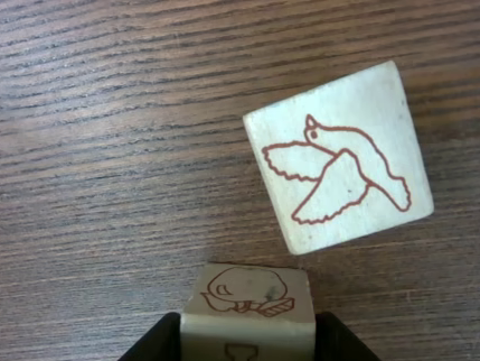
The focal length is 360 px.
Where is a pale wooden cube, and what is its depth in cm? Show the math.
Pixel: (332, 138)
Endpoints: (266, 186), (416, 136)
Size in the image = √((416 - 266)² + (186 - 136)²) = 158 px
Real size ≈ 2.9 cm
Distance = focal length × real size / size in the image = 360 × 2.9 / 158 = 6.6 cm
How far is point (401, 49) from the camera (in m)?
0.091
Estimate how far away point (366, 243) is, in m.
0.103
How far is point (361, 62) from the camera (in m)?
0.092
